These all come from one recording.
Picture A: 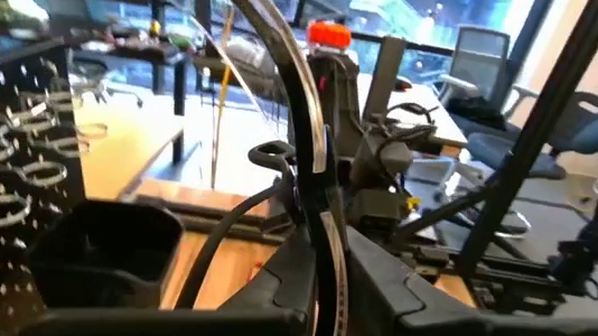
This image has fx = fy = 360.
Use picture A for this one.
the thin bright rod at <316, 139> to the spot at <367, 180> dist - 0.4 metres
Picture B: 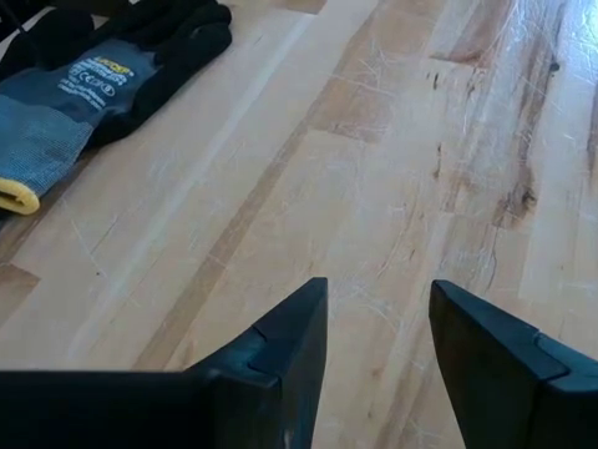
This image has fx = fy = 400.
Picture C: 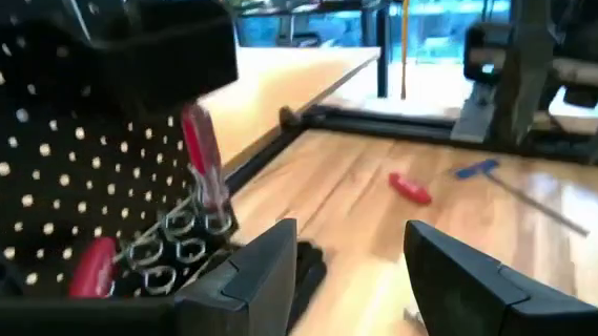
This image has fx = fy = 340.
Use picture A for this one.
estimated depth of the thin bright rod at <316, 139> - 0.1 metres
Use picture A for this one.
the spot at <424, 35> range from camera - 3.3 metres
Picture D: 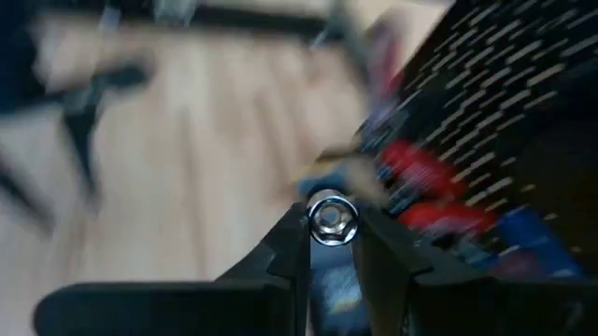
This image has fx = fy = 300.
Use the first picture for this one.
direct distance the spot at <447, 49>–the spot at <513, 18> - 0.6 metres
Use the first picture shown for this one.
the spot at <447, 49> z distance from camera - 3.2 metres
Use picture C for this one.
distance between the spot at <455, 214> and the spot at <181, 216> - 0.3 metres
